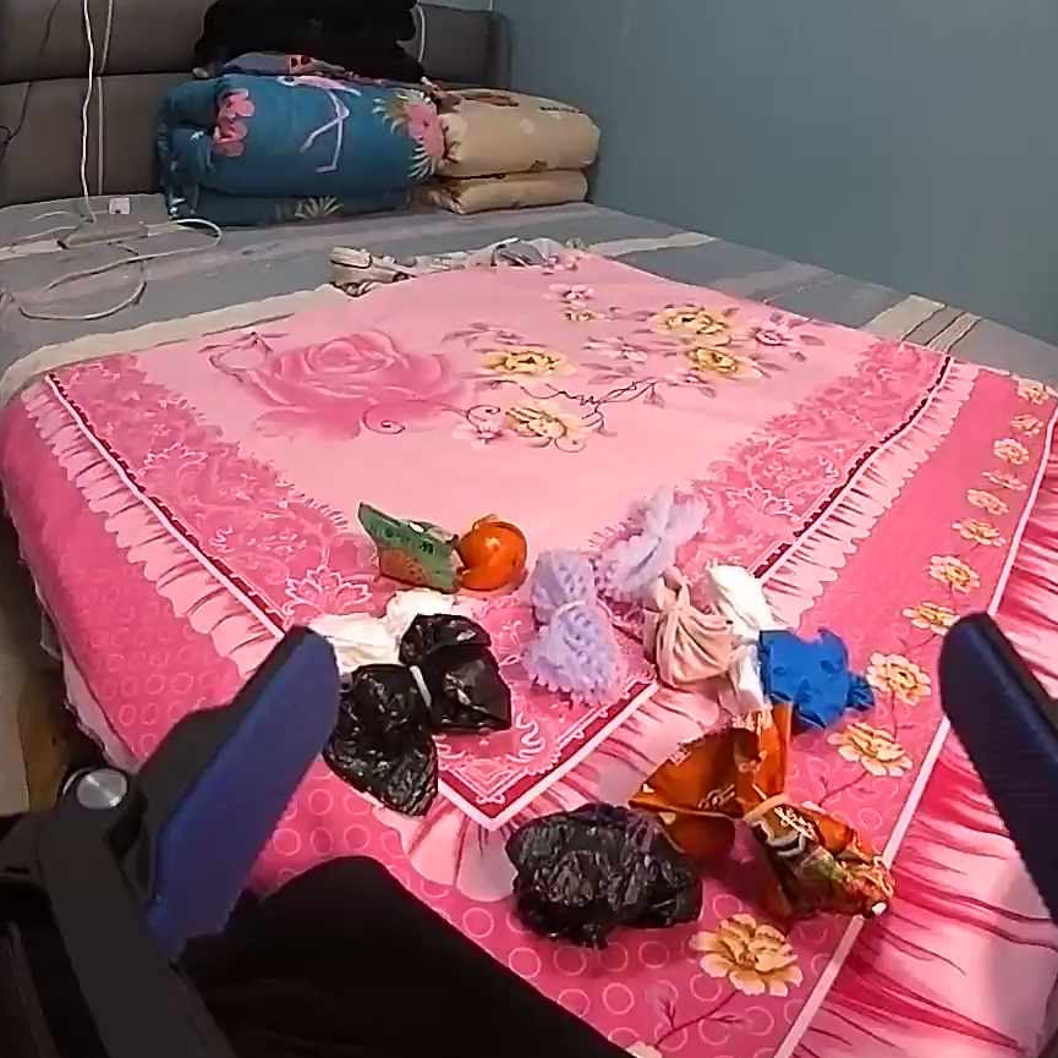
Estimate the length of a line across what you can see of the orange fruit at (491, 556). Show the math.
Real size ≈ 5.7 cm
Edges: (491, 516), (491, 592)
Apparent size = 592 - 516 = 76 px
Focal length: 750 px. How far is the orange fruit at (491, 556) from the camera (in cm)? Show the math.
Depth = focal length · real size / apparent size = 750 · 5.7 / 76 = 56.2 cm
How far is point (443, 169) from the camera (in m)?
1.86
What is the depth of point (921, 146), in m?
1.75
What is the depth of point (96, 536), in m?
0.48
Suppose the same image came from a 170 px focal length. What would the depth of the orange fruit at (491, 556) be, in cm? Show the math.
Depth = focal length · real size / apparent size = 170 · 5.7 / 76 = 12.8 cm
